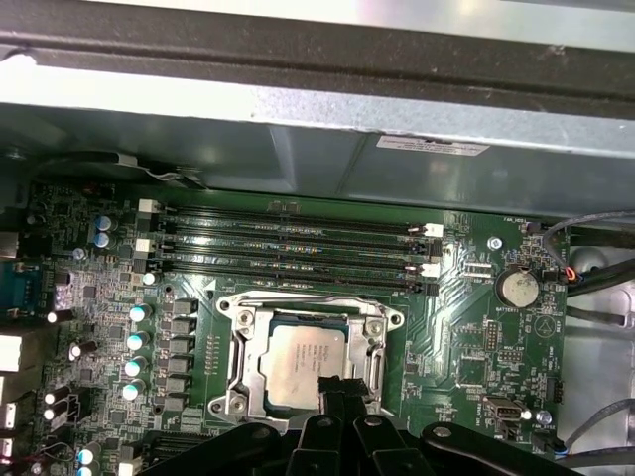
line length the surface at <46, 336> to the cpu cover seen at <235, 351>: 10 centimeters
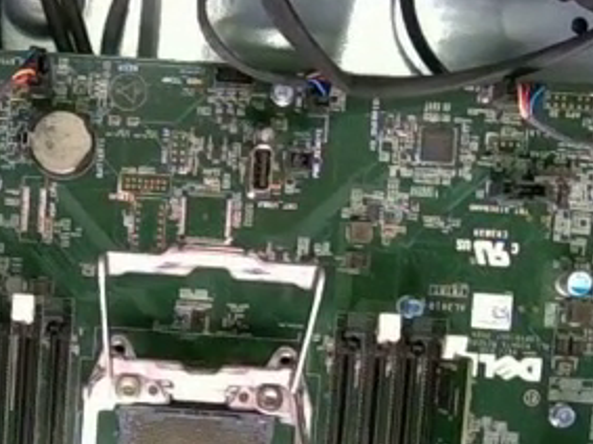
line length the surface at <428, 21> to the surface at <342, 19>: 3 centimeters
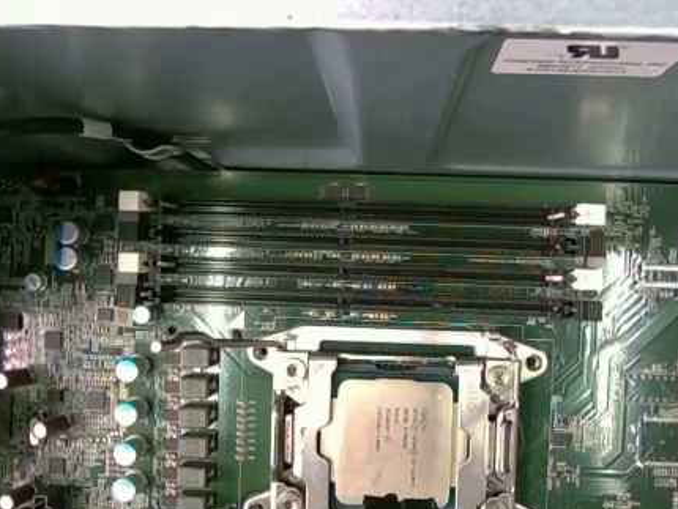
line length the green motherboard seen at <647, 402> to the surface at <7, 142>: 22 centimeters
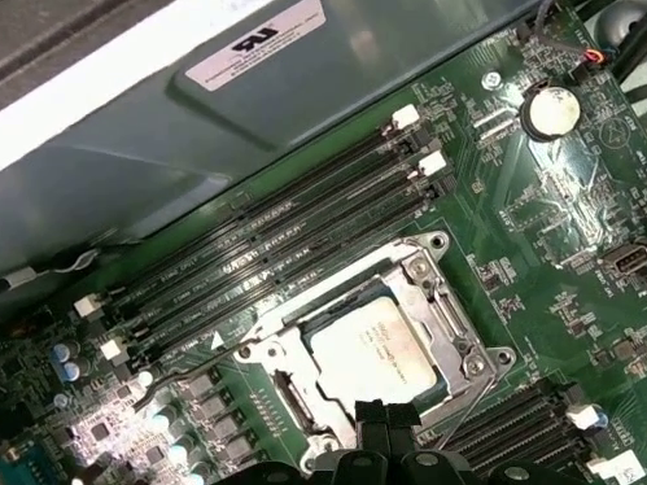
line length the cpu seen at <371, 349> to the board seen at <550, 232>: 9 centimeters
